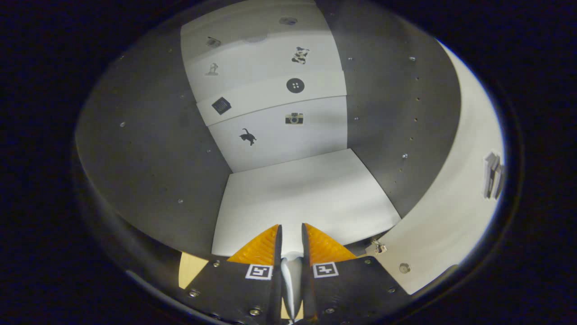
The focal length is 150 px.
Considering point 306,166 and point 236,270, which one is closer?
point 236,270

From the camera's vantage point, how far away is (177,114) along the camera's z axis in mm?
195

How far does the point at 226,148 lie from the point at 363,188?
0.346 metres

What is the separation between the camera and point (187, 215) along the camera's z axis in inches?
7.11

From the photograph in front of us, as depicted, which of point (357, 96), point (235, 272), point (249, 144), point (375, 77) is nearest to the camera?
point (235, 272)

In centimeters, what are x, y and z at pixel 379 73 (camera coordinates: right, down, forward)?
(13.5, -16.8, 15.0)

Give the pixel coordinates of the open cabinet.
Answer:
(148, 149)

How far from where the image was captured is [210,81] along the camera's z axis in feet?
0.762

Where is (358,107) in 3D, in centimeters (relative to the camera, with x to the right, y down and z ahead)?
(14.3, -15.2, 27.2)

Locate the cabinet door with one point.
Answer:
(446,212)

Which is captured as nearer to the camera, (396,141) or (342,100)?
(396,141)

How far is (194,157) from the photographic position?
0.242 m

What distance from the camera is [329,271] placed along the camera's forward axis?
0.200 feet

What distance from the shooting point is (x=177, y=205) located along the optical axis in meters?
0.167

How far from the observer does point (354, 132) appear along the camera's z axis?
0.335 meters

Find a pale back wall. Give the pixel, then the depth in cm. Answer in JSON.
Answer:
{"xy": [270, 90], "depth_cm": 27.9}

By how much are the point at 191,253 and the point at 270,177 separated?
0.248 m

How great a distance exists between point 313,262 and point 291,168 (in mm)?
284

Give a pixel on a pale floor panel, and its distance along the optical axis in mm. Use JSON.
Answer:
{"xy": [306, 189], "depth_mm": 281}

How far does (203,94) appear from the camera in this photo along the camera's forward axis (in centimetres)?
25.1

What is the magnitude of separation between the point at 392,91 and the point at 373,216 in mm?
226
